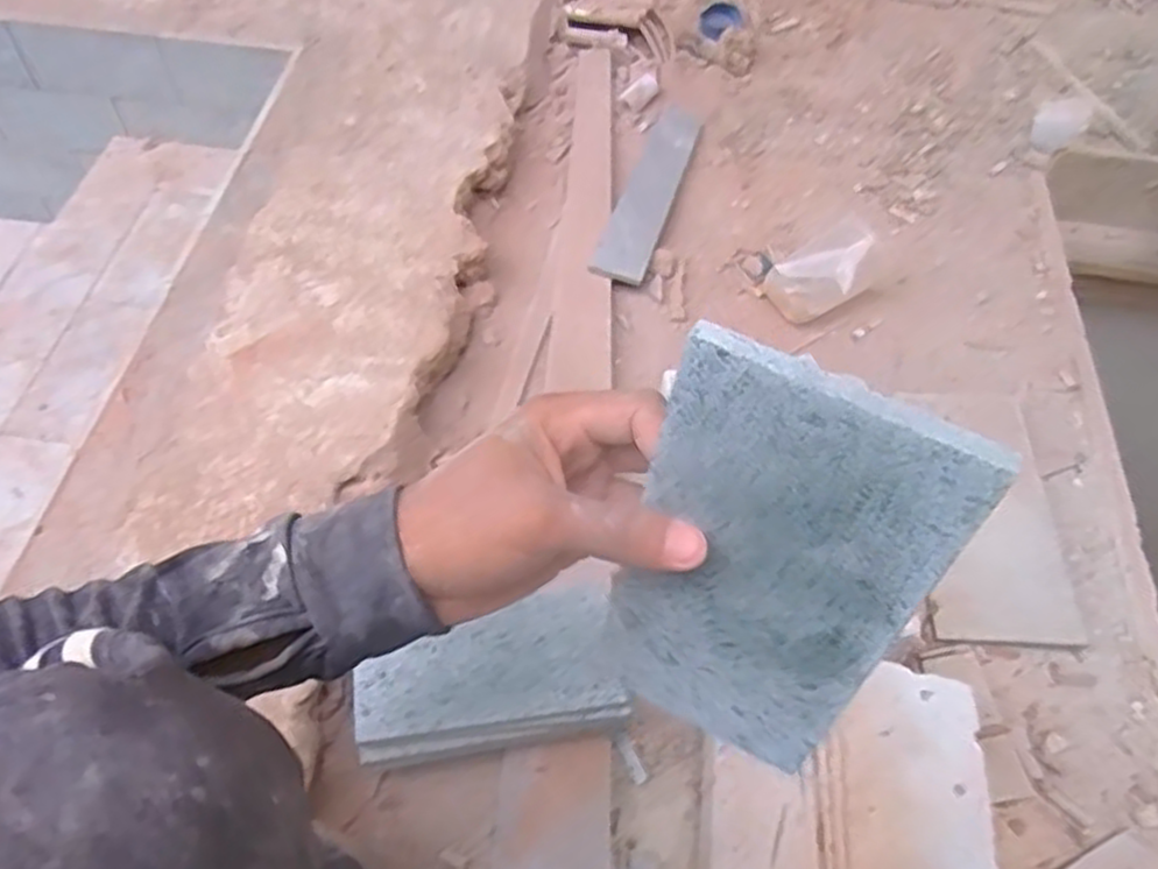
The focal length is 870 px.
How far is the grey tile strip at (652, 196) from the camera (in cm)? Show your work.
Edges: (683, 110), (613, 281)
Physical size ~ 22.6 cm
Size in the image = sqrt((683 - 613)**2 + (281 - 110)**2) = 185 px
Depth = focal length * physical size / size in the image = 870 * 22.6 / 185 = 106.3 cm
